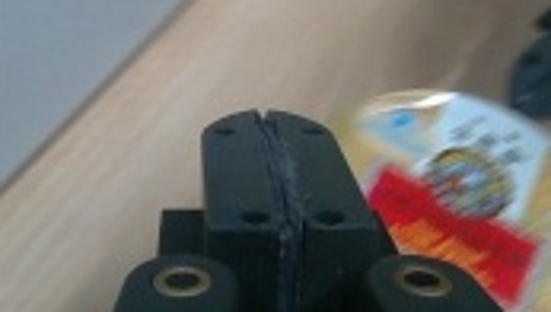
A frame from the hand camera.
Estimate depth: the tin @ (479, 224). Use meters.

0.149 m.

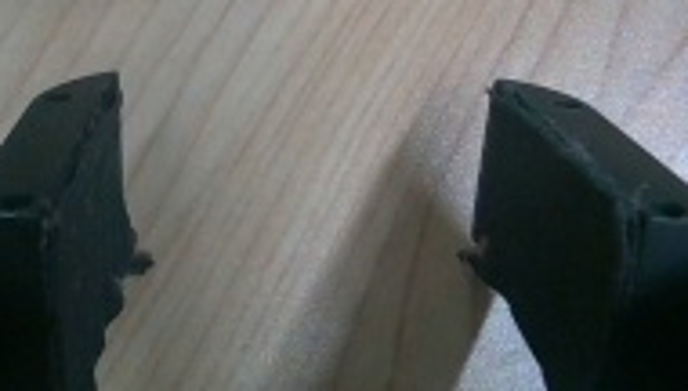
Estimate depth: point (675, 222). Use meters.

0.069 m.

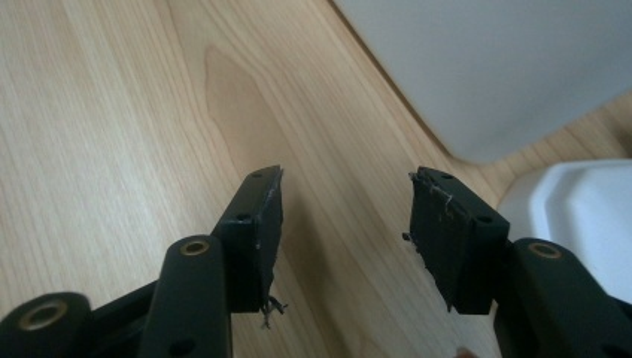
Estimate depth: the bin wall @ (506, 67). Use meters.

0.089 m.

